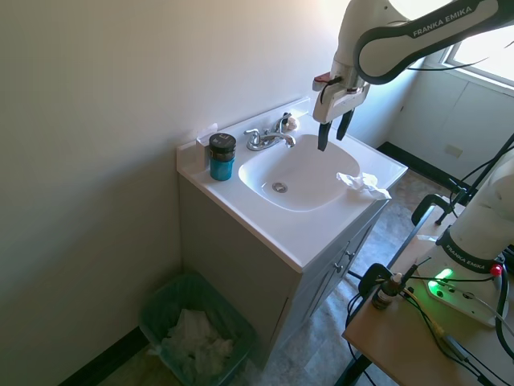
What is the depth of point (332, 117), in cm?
75.2
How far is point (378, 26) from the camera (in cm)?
64.3
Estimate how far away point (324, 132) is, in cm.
79.6
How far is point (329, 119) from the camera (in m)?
0.748
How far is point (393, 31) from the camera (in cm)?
54.9
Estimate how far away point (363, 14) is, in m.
0.631
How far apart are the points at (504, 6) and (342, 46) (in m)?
0.286
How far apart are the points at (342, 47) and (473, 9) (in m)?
0.252
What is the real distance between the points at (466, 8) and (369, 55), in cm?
15.0
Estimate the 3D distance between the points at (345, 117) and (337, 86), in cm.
13.9
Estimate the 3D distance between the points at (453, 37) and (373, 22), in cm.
17.7
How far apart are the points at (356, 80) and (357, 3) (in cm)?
15.0
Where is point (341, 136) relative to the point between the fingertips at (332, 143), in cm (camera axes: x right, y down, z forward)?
3.1, -2.3, 1.6
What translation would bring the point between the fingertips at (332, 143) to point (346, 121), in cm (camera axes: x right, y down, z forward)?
3.5, -5.8, -1.5
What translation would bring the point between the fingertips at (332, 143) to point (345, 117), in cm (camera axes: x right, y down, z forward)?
3.2, -6.6, -1.8
